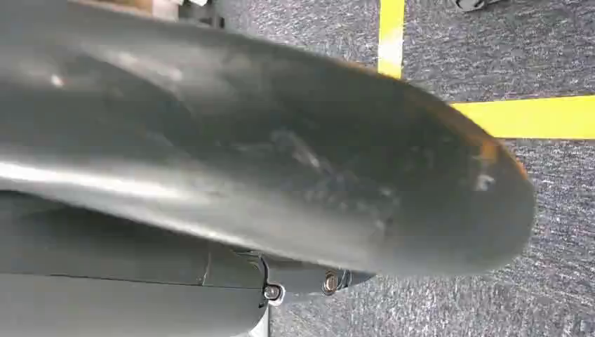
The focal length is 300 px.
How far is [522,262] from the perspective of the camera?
1.724 ft
